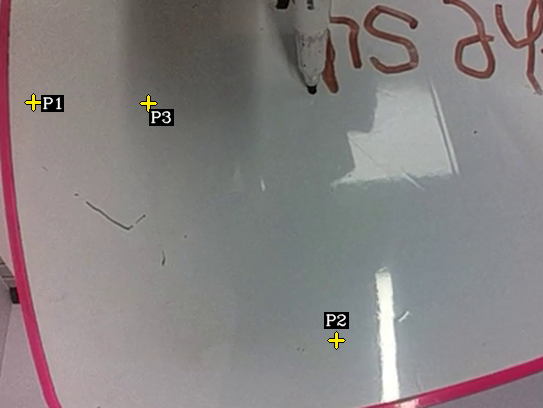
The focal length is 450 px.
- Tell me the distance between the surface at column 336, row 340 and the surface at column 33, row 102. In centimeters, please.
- 14.0 cm
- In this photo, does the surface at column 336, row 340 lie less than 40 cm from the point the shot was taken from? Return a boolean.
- true
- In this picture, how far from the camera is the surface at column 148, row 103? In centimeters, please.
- 15.1 cm
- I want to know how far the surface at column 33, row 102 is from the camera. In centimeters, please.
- 15.4 cm
